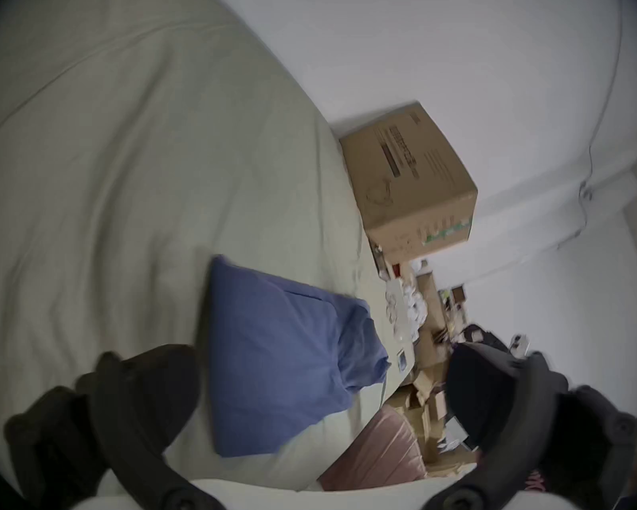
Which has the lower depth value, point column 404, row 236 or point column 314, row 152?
Point column 314, row 152, by the look of it.
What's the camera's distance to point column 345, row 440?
It's roughly 31.2 centimetres from the lens.
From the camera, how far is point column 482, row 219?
208.1 centimetres or so.
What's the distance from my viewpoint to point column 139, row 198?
Somewhere near 15.2 centimetres.
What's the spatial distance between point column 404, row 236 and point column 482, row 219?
183.1 centimetres or so.
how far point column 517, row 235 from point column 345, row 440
Estimated: 349.1 centimetres.
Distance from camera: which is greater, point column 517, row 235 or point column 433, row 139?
point column 517, row 235
